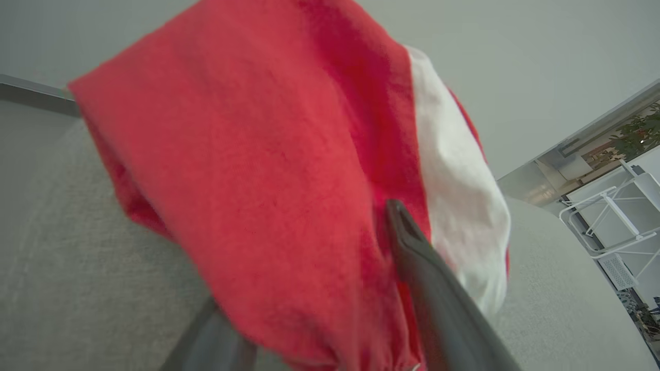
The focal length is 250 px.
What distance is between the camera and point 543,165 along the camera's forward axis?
3208mm

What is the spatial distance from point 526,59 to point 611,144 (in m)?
3.594

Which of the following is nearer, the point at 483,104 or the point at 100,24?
the point at 100,24

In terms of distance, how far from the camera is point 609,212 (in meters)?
2.184

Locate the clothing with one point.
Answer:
[258,180]

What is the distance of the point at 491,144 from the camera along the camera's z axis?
0.644 metres

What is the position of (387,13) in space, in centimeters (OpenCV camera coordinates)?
(9.1, -27.0, 39.1)

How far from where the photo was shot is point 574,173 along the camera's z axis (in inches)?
117.08

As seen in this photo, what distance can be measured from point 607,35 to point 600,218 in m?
2.747

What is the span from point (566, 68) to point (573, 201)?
2.807 m

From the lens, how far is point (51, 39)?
333 mm

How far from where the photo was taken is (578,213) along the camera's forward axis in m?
2.411

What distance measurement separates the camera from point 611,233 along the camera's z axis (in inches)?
84.37

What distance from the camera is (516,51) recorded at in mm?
466

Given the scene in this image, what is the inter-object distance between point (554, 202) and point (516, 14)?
9.640 ft

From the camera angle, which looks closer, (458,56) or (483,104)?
(458,56)

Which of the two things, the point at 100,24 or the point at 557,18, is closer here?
the point at 100,24

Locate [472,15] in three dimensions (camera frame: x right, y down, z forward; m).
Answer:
(0.236, -0.281, 0.409)
